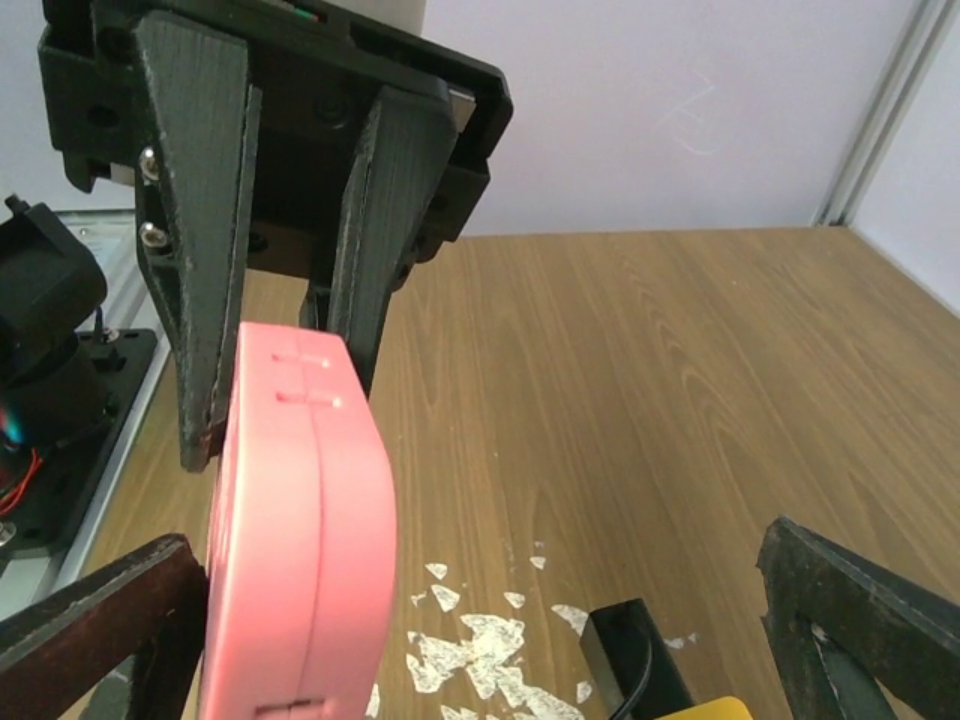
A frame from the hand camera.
Does aligning the hand with the pink socket strip at (x=302, y=561) involve moving right?
no
wrist camera vertical offset from the gripper axis to the pink socket strip at (x=302, y=561)
(in cm) Roughly is fine.
up by 3
